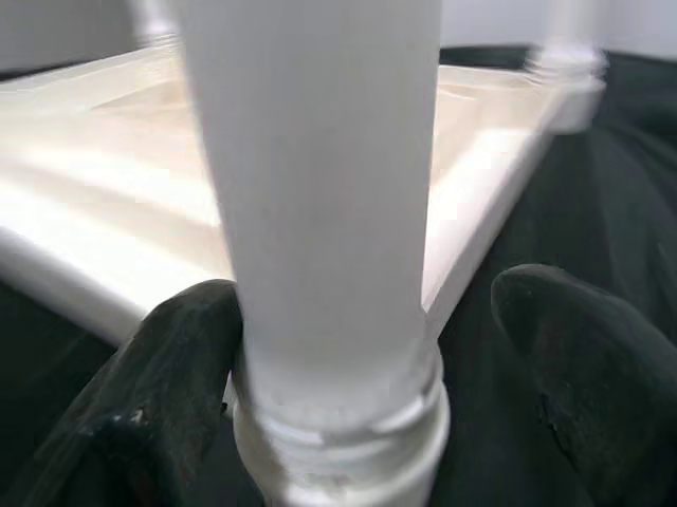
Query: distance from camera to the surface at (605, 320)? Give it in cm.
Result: It's 6.6 centimetres away.
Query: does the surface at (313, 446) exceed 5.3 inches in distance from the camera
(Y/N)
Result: N
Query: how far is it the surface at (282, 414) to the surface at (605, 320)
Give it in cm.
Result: Best guess: 5.3 centimetres.
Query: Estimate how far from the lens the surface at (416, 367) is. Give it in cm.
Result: The surface at (416, 367) sits about 7.0 centimetres away.
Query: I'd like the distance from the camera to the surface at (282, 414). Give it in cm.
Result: The surface at (282, 414) sits about 6.9 centimetres away.
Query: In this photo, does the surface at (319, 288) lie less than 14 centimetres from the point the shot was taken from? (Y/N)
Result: Y
